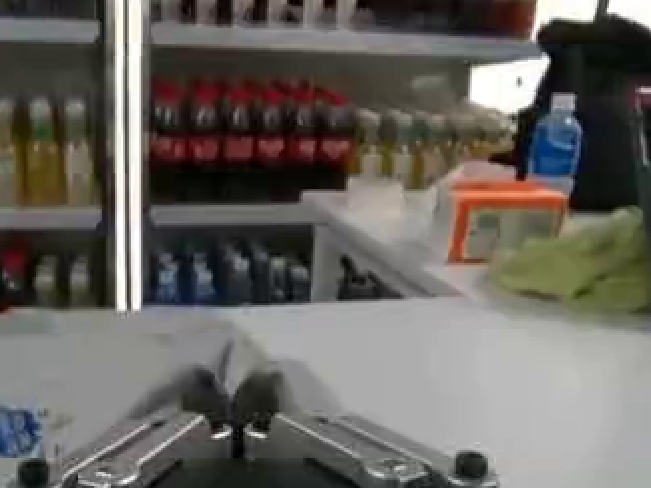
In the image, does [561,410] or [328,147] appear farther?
[328,147]

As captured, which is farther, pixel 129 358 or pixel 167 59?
pixel 167 59

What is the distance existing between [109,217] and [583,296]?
0.827 m

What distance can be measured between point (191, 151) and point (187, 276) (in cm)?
27.8

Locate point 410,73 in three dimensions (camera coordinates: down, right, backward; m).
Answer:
(-0.457, 0.220, -1.856)

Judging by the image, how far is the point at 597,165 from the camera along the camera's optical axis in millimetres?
1273

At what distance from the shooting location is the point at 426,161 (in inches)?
60.53

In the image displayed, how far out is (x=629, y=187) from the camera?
1.273 metres

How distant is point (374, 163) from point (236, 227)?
0.368 meters

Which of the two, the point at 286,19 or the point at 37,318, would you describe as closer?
the point at 37,318

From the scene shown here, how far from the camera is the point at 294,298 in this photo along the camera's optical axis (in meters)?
1.491

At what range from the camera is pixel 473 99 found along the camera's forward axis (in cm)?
190.8

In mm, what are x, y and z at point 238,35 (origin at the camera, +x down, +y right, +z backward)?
(-418, -178, -1333)

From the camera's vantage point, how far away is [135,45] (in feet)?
3.761

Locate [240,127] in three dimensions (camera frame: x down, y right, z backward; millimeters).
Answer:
(-243, -181, -1389)

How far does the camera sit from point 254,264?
1471 millimetres

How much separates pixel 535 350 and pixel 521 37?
1.157 metres

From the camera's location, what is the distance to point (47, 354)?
1.640 ft

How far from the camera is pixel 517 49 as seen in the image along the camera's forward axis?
5.097 ft

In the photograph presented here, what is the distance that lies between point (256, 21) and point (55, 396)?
1111 millimetres

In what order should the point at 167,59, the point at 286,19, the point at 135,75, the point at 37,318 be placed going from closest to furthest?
the point at 37,318 → the point at 135,75 → the point at 286,19 → the point at 167,59

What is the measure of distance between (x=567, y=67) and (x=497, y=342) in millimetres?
828

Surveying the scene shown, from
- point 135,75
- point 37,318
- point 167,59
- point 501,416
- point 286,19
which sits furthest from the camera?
point 167,59
